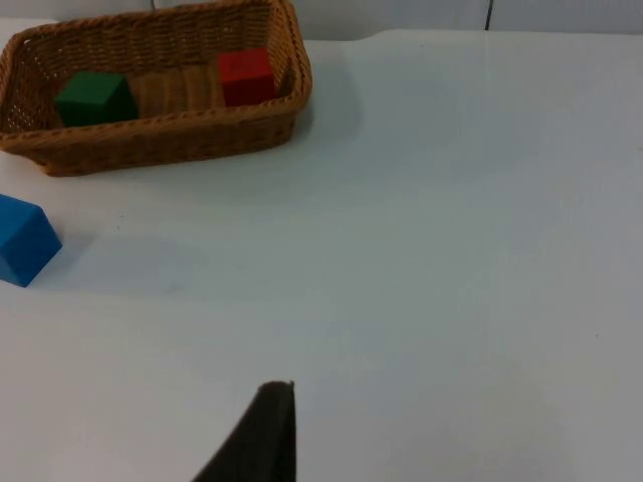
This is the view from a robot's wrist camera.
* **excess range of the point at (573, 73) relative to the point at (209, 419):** 23.7 cm
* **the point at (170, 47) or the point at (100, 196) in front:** the point at (100, 196)
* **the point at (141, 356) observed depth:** 45.2 cm
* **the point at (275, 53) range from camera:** 65.1 cm
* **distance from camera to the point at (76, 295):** 49.2 cm
